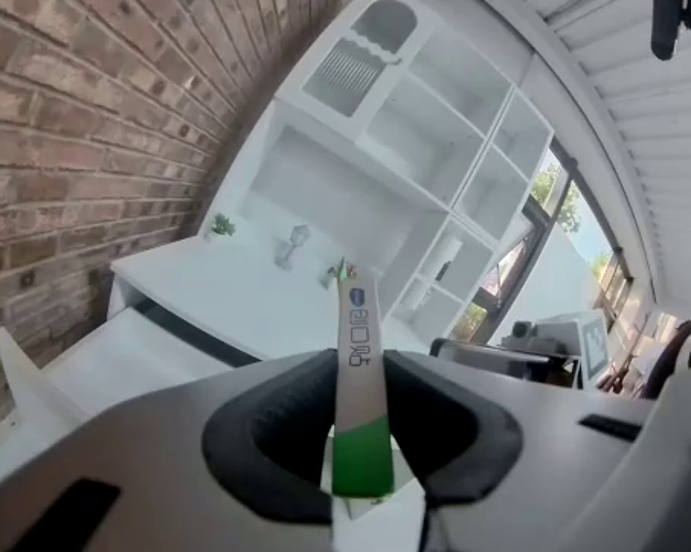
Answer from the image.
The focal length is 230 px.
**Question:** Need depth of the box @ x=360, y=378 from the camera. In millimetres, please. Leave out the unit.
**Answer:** 108

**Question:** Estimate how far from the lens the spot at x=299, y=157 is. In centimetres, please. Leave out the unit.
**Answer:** 89.2

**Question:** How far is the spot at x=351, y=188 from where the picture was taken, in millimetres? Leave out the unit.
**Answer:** 963

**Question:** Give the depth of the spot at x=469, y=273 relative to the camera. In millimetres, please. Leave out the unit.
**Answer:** 888

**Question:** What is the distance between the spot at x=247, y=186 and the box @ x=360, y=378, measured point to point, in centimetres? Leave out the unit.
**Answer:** 90.6

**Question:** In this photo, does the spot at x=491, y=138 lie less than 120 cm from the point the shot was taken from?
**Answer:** yes

